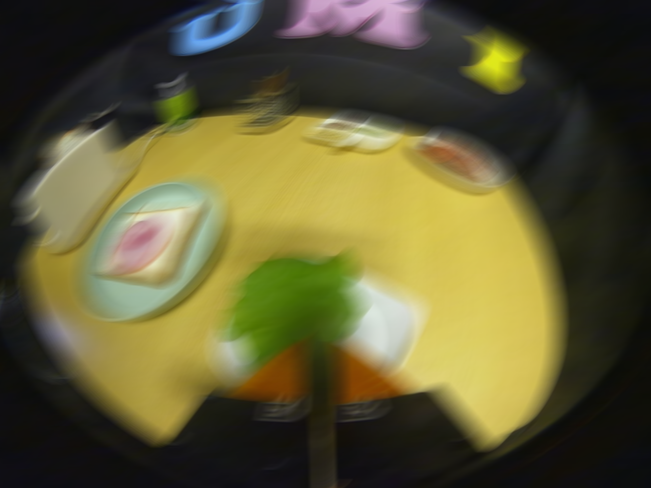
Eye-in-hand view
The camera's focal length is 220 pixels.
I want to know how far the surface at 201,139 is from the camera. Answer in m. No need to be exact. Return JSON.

{"value_m": 0.42}

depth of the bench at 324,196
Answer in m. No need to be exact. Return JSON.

{"value_m": 0.29}

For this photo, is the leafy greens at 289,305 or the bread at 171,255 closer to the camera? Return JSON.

{"value": "leafy greens"}

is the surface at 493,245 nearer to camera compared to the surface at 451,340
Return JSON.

{"value": false}

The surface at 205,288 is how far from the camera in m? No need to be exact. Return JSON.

{"value_m": 0.19}

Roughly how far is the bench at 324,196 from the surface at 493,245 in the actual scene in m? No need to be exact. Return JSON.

{"value_m": 0.25}

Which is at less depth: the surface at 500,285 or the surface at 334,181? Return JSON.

{"value": "surface at 500,285"}

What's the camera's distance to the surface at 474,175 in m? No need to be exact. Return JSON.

{"value_m": 0.33}

